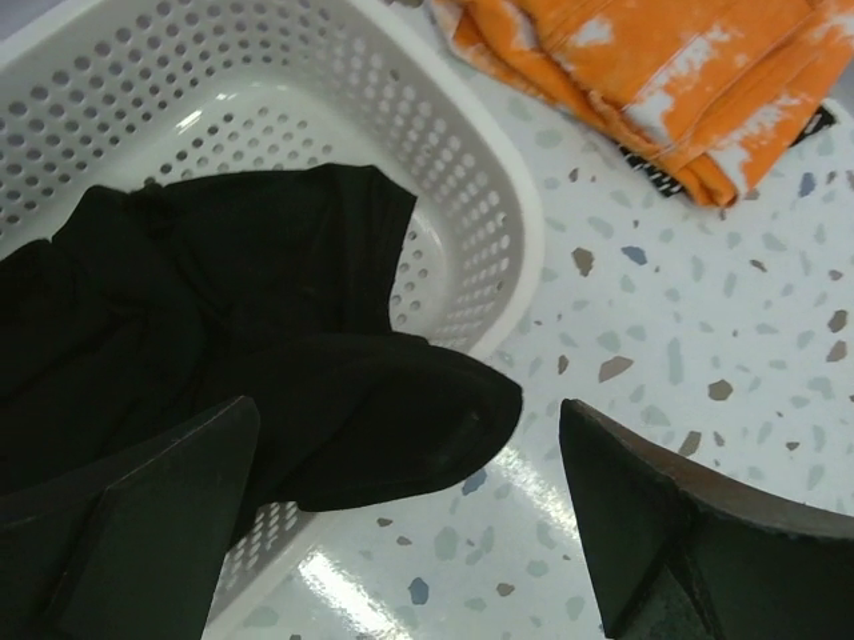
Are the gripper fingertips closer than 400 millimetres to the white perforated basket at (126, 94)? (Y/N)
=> Y
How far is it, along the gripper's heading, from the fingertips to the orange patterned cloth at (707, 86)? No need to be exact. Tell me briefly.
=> About 245 millimetres.
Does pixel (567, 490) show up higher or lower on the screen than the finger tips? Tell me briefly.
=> In the image, pixel (567, 490) appears lower than the finger tips.
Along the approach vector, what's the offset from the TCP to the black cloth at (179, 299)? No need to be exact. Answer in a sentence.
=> I'd say 99 millimetres.
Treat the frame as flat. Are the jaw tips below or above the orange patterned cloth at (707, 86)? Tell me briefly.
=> In the frame, the jaw tips are below the orange patterned cloth at (707, 86).
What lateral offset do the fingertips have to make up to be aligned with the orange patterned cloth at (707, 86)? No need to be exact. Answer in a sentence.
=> My estimate is 181 millimetres to the right.
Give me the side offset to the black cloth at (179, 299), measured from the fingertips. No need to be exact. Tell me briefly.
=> 117 millimetres to the left, approximately.
